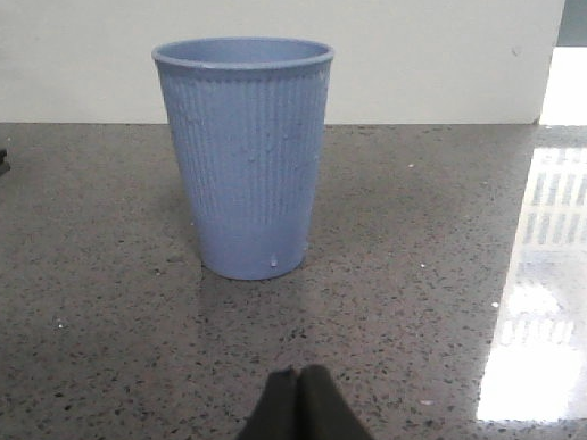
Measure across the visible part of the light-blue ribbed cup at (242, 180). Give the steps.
True span ≈ 12.4 cm
Endpoints: (242, 38), (242, 279)
Span in the image = 279 − 38 = 241 px
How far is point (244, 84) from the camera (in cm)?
22.4
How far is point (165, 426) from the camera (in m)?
0.196
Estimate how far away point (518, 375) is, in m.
0.222
